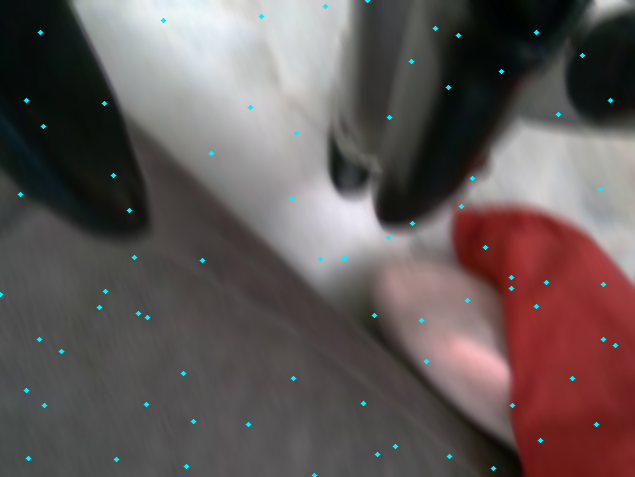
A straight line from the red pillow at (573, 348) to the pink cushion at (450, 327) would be 9.5cm long.
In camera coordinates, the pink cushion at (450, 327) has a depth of 35.7cm.
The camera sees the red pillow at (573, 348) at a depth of 28.9cm.
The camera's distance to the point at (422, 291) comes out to 41.7cm.
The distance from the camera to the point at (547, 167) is 70.6cm.
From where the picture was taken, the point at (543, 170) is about 70.4cm away.
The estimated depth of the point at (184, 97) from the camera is 62.3cm.
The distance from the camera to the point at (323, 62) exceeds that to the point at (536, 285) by 29.6cm.
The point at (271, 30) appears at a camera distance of 64.6cm.
